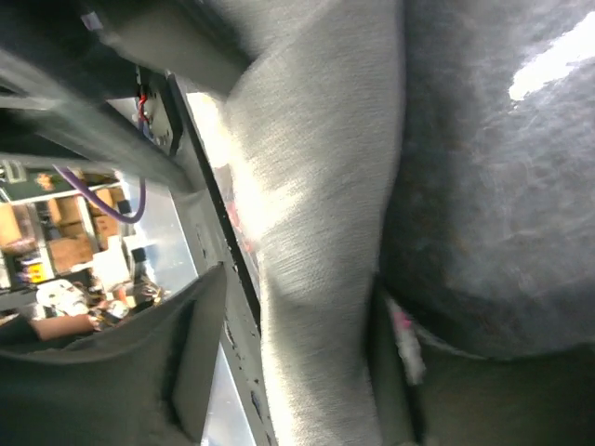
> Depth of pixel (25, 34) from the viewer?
3.0 inches
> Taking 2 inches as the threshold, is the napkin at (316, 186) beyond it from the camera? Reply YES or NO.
YES
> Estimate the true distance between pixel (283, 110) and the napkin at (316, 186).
0.8 inches
